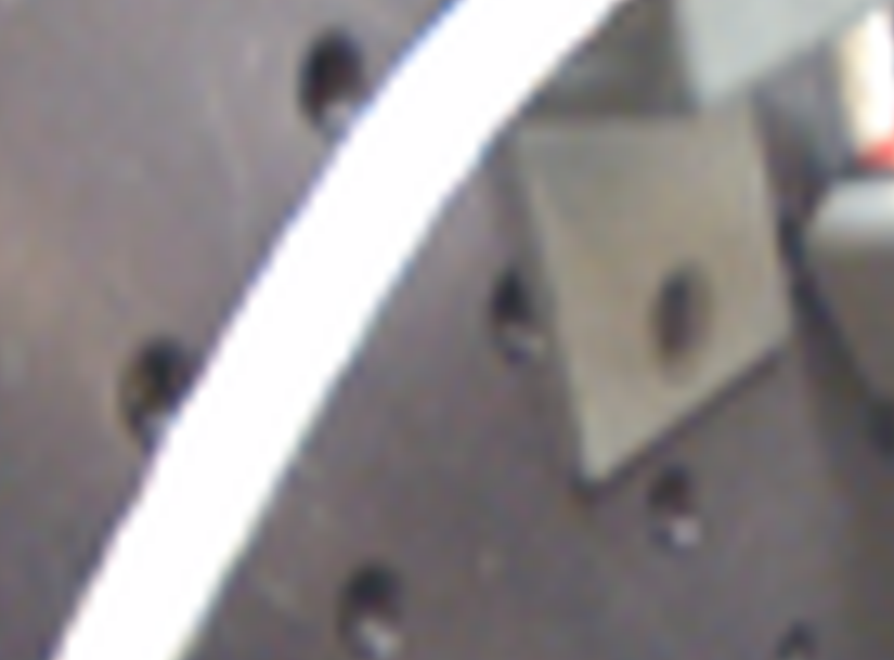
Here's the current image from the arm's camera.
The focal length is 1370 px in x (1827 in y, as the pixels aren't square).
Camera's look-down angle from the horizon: 58°
